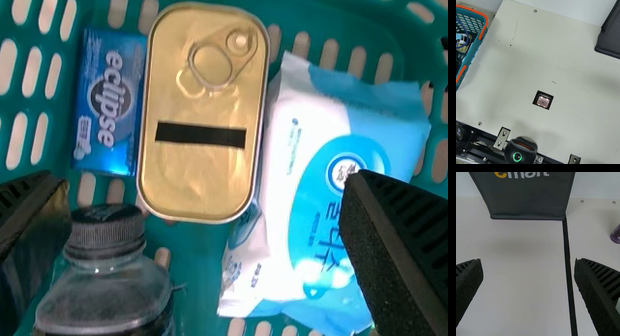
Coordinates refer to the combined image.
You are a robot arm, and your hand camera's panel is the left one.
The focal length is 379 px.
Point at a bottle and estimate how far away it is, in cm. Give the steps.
Position in the image: (106, 300)
Edges: (45, 294), (171, 294)
Size in pixels = 171 − 45 = 126 px
Real size ≈ 6.2 cm
Depth = focal length × real size / size in pixels = 379 × 6.2 / 126 = 18.6 cm
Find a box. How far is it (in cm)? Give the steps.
Position in the image: (109, 100)
Edges: (101, 171), (114, 31)
Size in pixels = √((114 − 101)² + (171 − 31)²) = 141 px
Real size ≈ 7.5 cm
Depth = focal length × real size / size in pixels = 379 × 7.5 / 141 = 20.2 cm
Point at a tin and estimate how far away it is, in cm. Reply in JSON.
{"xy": [198, 178], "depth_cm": 18.3}
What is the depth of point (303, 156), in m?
0.18
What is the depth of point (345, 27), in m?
0.23
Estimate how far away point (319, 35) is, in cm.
22.7
